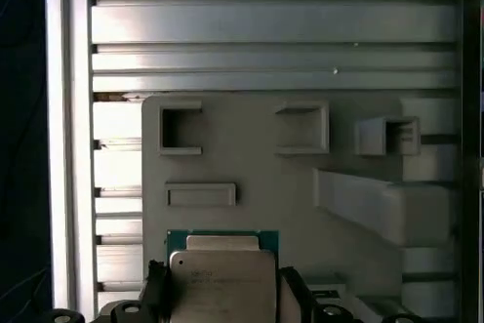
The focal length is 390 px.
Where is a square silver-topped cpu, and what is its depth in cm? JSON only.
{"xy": [223, 285], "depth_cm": 14.8}
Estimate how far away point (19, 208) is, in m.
1.116
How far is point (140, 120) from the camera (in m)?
0.317
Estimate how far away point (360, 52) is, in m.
0.322
